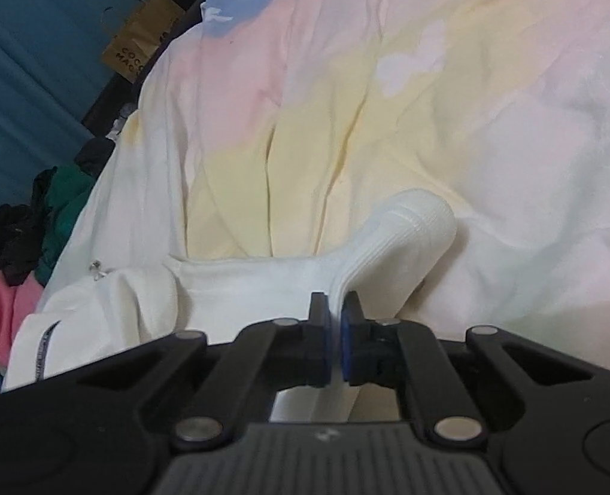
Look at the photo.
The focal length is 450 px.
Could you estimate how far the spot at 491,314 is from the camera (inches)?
Close to 6.5in.

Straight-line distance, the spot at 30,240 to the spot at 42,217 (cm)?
About 7.8cm, straight-line.

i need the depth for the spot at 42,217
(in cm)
Around 111.8cm.

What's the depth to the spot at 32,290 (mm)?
Around 1115mm.

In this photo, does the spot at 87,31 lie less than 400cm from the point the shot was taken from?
Yes.

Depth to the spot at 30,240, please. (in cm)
It's 111.8cm away.

